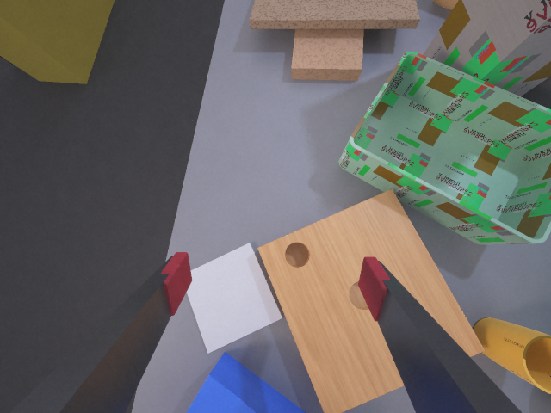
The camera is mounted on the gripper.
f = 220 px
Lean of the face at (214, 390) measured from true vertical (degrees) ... 90°
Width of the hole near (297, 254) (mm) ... 22 mm
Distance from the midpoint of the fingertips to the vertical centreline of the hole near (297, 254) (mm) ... 14 mm
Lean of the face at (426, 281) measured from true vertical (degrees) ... 90°
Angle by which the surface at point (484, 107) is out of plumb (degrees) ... 0°
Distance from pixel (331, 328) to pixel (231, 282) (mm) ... 101 mm
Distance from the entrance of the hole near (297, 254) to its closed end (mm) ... 18 mm
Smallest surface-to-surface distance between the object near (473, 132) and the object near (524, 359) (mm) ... 62 mm
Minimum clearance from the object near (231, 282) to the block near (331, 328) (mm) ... 6 mm
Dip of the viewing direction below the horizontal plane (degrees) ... 78°
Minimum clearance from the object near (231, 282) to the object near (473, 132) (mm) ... 125 mm
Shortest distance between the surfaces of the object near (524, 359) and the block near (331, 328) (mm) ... 5 mm
